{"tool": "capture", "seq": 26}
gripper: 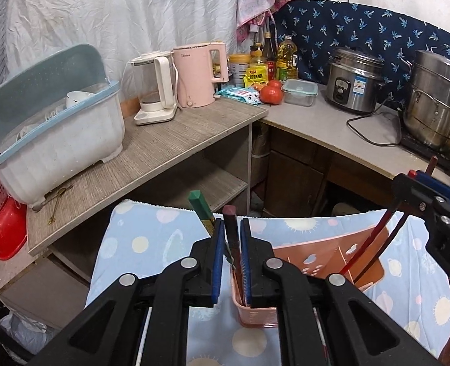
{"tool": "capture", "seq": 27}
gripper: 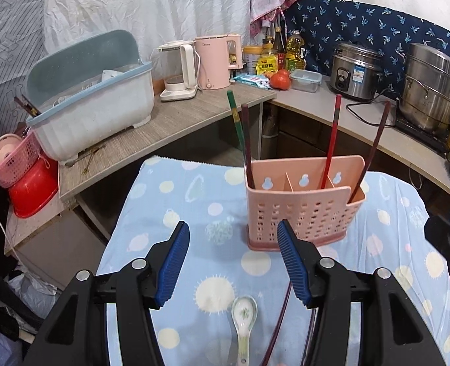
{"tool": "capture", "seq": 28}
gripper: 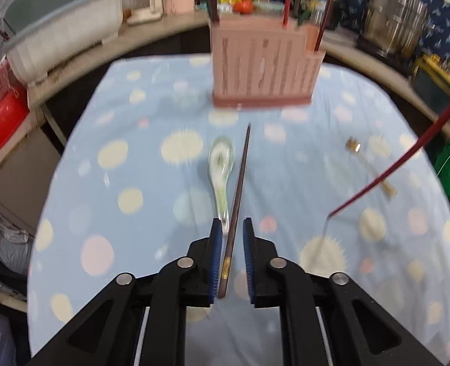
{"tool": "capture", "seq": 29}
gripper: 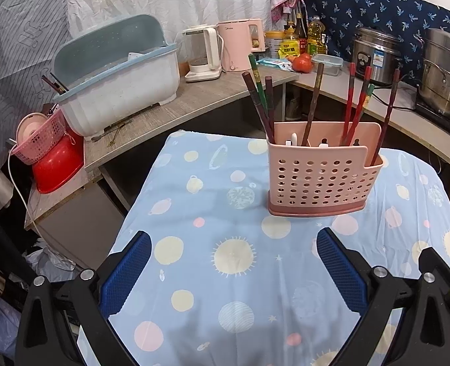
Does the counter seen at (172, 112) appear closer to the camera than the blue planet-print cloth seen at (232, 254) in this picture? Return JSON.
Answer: {"estimate": false}
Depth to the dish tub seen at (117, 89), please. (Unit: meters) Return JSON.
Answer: {"estimate_m": 0.458}
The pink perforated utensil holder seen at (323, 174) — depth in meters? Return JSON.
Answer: {"estimate_m": 0.259}
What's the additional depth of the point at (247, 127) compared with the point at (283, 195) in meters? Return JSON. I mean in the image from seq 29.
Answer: {"estimate_m": 0.753}
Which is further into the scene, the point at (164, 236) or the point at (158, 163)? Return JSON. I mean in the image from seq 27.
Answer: {"estimate": "point at (158, 163)"}
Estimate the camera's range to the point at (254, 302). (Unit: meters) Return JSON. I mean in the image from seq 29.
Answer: {"estimate_m": 0.244}
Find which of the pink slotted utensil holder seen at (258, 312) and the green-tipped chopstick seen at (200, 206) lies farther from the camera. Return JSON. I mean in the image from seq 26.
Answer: {"estimate": "pink slotted utensil holder"}
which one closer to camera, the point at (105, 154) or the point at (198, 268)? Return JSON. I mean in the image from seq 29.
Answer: {"estimate": "point at (198, 268)"}
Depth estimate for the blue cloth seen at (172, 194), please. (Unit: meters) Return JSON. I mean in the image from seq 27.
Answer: {"estimate_m": 0.430}
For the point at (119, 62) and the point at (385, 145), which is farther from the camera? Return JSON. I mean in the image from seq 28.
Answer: {"estimate": "point at (119, 62)"}
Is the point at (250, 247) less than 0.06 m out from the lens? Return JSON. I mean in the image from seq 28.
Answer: {"estimate": false}
